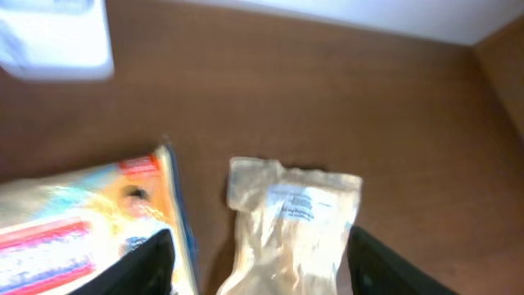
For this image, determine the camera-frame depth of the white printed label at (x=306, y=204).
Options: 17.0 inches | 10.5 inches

10.5 inches

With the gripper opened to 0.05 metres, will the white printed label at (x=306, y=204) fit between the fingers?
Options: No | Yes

Yes

